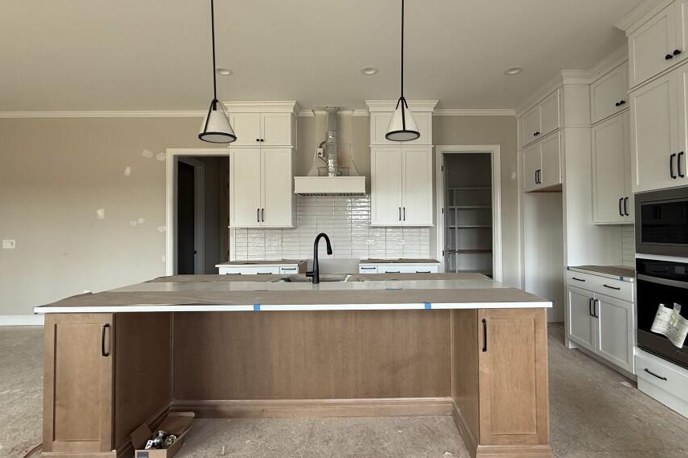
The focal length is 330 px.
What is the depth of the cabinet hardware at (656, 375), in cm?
248.7
